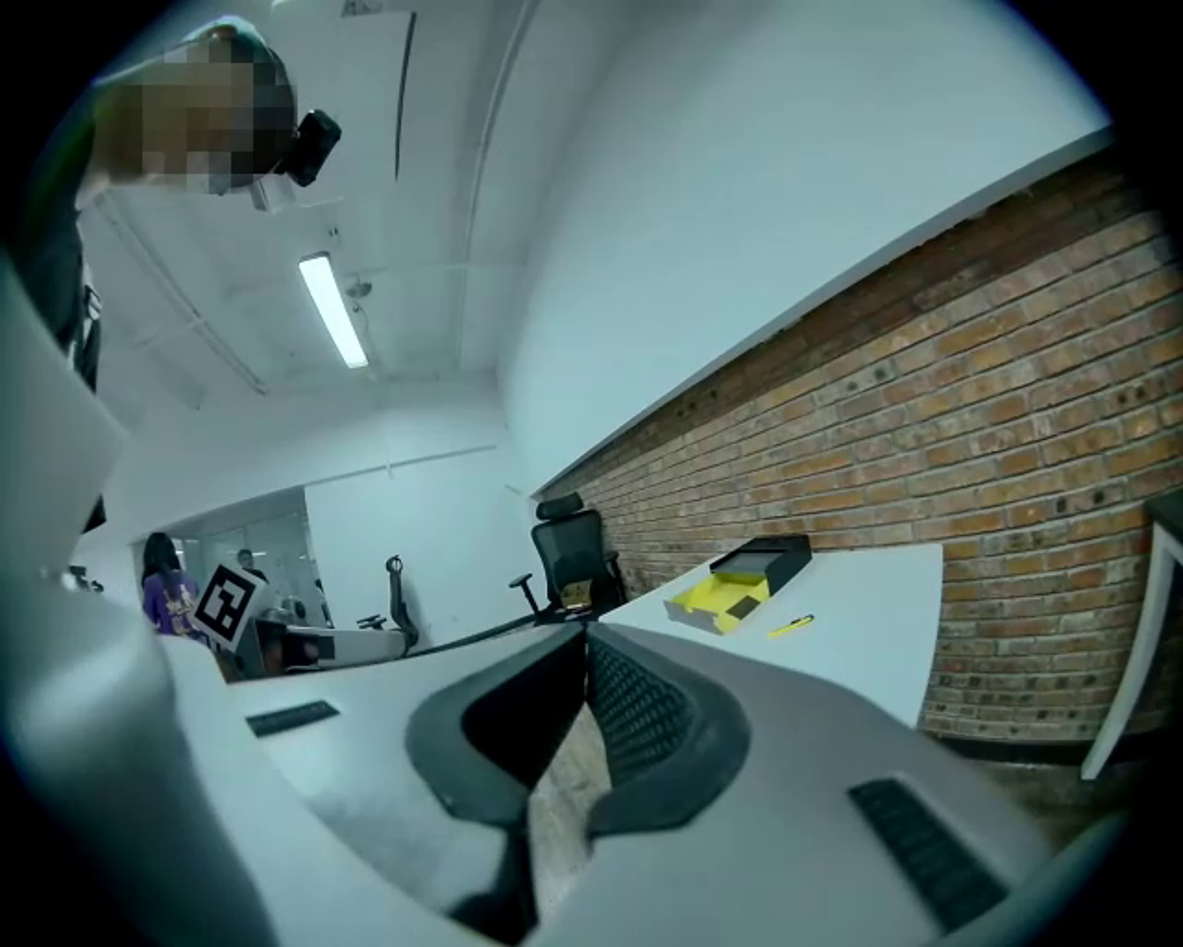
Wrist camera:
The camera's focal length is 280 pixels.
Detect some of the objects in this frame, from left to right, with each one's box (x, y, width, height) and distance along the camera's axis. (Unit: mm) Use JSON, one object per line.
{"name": "black office chair", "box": [510, 492, 117, 131], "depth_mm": 1920}
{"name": "black and yellow box", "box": [664, 535, 147, 99], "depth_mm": 694}

